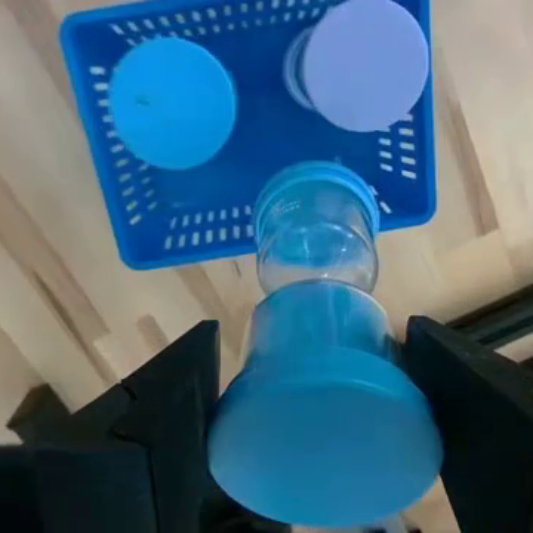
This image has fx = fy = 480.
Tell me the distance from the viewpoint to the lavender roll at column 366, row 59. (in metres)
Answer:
Roughly 0.187 m.
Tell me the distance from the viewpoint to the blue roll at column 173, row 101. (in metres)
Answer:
Roughly 0.190 m.
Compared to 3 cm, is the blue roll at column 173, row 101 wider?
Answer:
Yes.
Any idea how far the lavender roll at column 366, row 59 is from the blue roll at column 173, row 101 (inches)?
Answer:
Close to 3.0 in.
